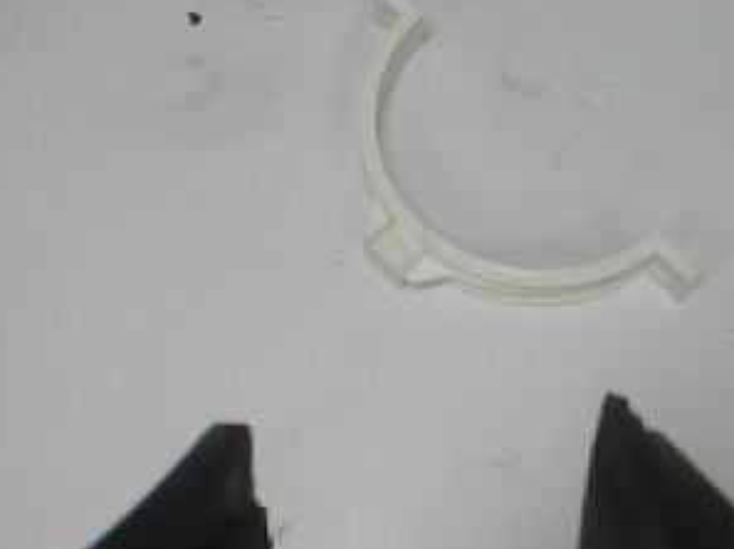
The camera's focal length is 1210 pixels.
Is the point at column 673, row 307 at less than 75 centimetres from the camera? yes
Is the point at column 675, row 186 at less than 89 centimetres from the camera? yes
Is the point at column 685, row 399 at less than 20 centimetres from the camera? no
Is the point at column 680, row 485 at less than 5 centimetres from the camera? no
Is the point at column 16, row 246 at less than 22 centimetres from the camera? no
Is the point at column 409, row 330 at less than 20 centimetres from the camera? no
